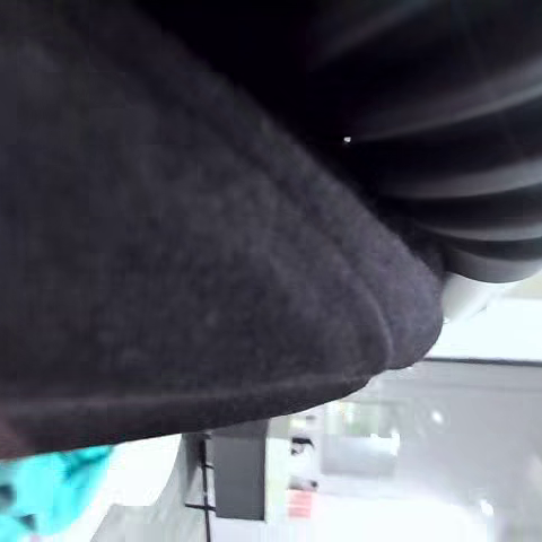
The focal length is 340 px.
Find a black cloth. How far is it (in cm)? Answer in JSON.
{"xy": [162, 271], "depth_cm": 6.0}
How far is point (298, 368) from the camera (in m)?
0.081
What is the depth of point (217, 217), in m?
0.060
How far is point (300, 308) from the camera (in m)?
0.073
